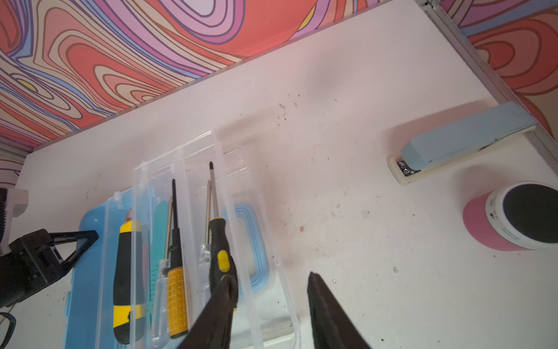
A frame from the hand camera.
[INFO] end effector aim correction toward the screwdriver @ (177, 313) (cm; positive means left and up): 8, -10
